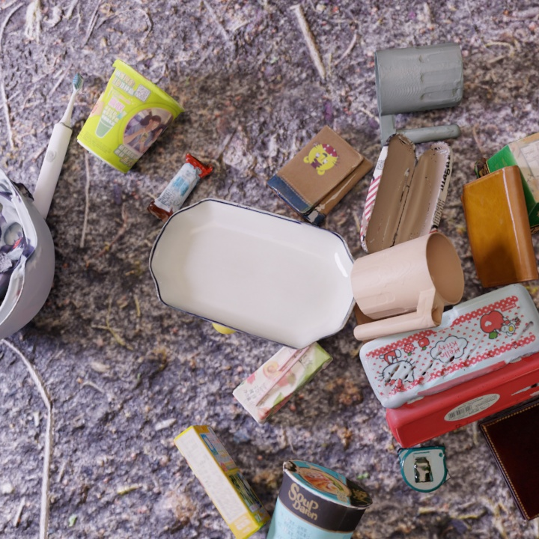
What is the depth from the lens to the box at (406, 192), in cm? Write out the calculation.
Edges: (405, 131), (372, 252)
Physical size across the view ~ 15.6 cm
Size in the image = sqrt((405 - 372)**2 + (252 - 131)**2) = 125 px
Focal length ~ 690 px
Distance = focal length * physical size / size in the image = 690 * 15.6 / 125 = 86.1 cm
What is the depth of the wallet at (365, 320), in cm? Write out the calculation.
Edges: (354, 308), (451, 308)
Physical size across the view ~ 12.1 cm
Size in the image = 451 - 354 = 97 px
Distance = focal length * physical size / size in the image = 690 * 12.1 / 97 = 86.1 cm
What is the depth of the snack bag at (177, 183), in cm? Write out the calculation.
Edges: (200, 161), (158, 218)
Physical size across the view ~ 9.6 cm
Size in the image = sqrt((200 - 158)**2 + (218 - 161)**2) = 71 px
Distance = focal length * physical size / size in the image = 690 * 9.6 / 71 = 93.3 cm
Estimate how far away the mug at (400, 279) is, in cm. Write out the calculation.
Edges: (353, 295), (463, 272)
Physical size across the view ~ 12.9 cm
Size in the image = sqrt((463 - 353)**2 + (295 - 272)**2) = 112 px
Distance = focal length * physical size / size in the image = 690 * 12.9 / 112 = 79.5 cm
